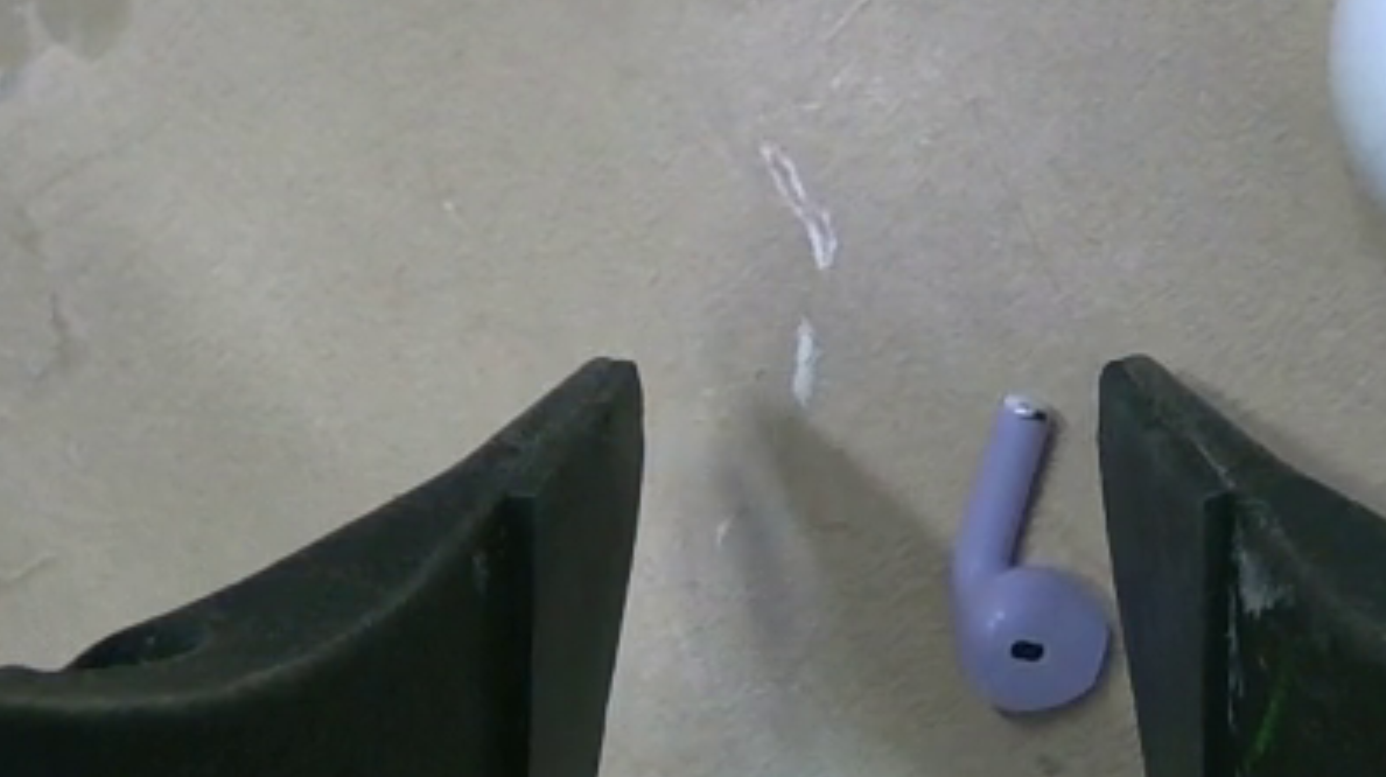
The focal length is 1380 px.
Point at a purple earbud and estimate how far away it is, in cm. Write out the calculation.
Location: (1034, 624)
Endpoints: (983, 462), (1053, 708)
Size in pixels = sqrt((1053 - 983)^2 + (708 - 462)^2) = 256 px
True size: about 2.7 cm
Distance = focal length * true size / size in pixels = 1380 * 2.7 / 256 = 14.6 cm
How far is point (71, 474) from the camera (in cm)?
20.0
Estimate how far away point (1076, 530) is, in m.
0.154
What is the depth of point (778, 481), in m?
0.166
